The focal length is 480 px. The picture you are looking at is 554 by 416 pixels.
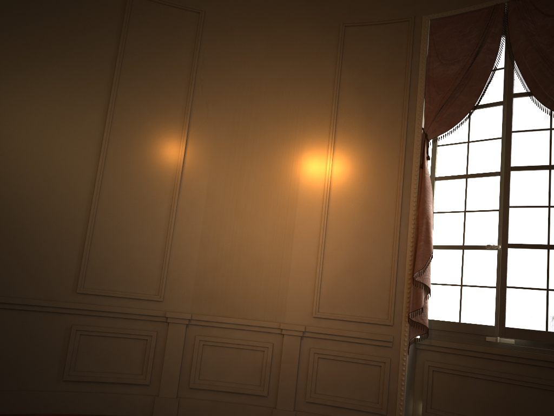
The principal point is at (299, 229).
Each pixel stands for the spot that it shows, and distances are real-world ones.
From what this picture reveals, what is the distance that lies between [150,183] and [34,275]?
1208mm

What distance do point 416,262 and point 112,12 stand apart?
11.5 ft

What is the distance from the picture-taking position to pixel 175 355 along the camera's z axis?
414 cm

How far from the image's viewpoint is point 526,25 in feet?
12.7

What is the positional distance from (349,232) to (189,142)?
1.70 meters

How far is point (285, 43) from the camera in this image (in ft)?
15.4

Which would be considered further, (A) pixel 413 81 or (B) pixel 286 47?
(B) pixel 286 47

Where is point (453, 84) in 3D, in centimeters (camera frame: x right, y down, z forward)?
(131, -123, 406)

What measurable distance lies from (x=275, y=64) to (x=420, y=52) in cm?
137

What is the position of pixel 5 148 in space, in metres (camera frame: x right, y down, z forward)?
(-2.37, -0.66, 3.87)

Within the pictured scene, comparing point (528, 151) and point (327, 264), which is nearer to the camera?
point (528, 151)

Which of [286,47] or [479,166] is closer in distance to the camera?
[479,166]

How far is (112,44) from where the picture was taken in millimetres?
4362

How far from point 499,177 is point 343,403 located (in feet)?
7.47

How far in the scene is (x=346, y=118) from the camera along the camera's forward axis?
14.6 ft

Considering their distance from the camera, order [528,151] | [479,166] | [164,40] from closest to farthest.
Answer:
[528,151] → [479,166] → [164,40]

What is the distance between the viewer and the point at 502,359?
3685mm

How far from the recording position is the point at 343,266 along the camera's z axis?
4.22 m

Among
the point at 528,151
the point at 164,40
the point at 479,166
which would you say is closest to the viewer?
the point at 528,151

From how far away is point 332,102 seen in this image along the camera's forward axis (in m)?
4.52

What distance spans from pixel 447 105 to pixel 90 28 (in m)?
3.23

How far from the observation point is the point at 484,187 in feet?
13.2

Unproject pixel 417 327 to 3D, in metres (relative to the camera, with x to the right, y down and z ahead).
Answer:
(0.98, 0.80, 3.97)
